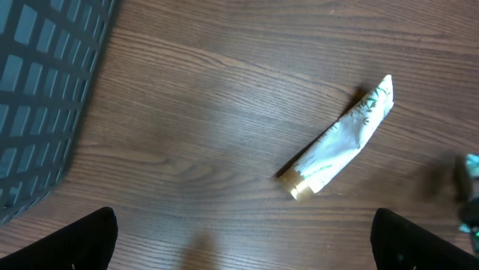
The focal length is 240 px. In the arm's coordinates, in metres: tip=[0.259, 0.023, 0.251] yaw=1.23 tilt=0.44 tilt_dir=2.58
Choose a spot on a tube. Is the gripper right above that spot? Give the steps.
Tube: at (340, 145)
Spot straight below the gripper: (220, 154)
Error right in the image ≈ 0.163 m
Error up in the image ≈ 0.015 m
Image right, in the arm's axes = (cos(yaw), sin(yaw)) = (cos(1.23), sin(1.23)) = (0.334, 0.942)
Image up, in the arm's axes = (-sin(yaw), cos(yaw)) = (-0.942, 0.334)
Move = error right × image right + error up × image up = 0.163 × (0.334, 0.942) + 0.015 × (-0.942, 0.334) = (0.040, 0.159) m
Target = tip + move = (0.259, 0.023) + (0.040, 0.159) = (0.299, 0.182) m
Length of the move = √(0.040² + 0.159²) = 0.164 m
Lined up (within 0.02 m)? 0.164 ≥ 0.02, so no
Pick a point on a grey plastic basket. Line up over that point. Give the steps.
Grey plastic basket: at (55, 31)
Spot straight below the gripper: (220, 154)
Error right in the image ≈ -0.151 m
Error up in the image ≈ 0.121 m
Image right, in the arm's axes = (cos(yaw), sin(yaw)) = (cos(1.23), sin(1.23)) = (0.334, 0.942)
Image up, in the arm's axes = (-sin(yaw), cos(yaw)) = (-0.942, 0.334)
Move = error right × image right + error up × image up = -0.151 × (0.334, 0.942) + 0.121 × (-0.942, 0.334) = (-0.164, -0.102) m
Target = tip + move = (0.259, 0.023) + (-0.164, -0.102) = (0.095, -0.079) m
Length of the move = √((-0.164)² + (-0.102)²) = 0.193 m
Already lined up (within 0.02 m)? 0.193 ≥ 0.02, so no
